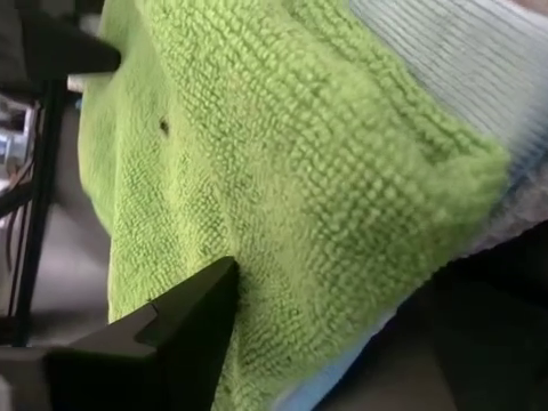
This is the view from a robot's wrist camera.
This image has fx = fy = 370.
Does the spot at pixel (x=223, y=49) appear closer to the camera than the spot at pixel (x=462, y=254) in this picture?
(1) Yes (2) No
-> 2
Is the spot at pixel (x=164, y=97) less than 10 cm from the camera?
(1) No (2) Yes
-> 1
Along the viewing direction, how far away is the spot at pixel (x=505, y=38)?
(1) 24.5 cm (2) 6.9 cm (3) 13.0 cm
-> 2
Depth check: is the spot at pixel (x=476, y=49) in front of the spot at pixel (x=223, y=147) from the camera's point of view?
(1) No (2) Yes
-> 2
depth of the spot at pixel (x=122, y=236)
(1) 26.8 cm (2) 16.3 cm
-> 2
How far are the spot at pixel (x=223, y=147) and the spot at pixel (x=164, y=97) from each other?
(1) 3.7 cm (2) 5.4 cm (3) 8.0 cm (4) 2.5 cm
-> 2
